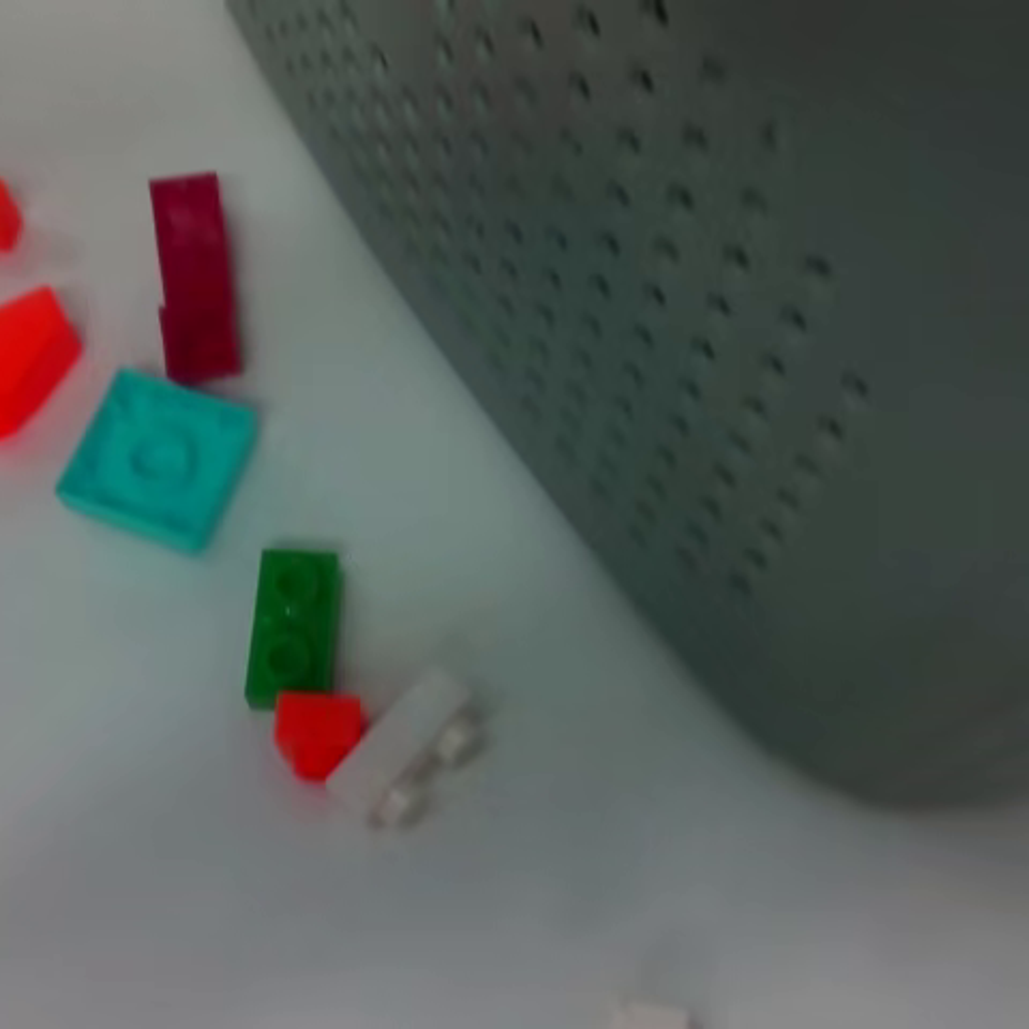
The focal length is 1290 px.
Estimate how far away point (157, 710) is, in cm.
25.6
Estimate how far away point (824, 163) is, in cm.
12.7
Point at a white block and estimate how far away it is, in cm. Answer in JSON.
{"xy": [404, 751], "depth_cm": 23.8}
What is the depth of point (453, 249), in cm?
22.6
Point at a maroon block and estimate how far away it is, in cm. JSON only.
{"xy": [194, 277], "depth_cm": 28.7}
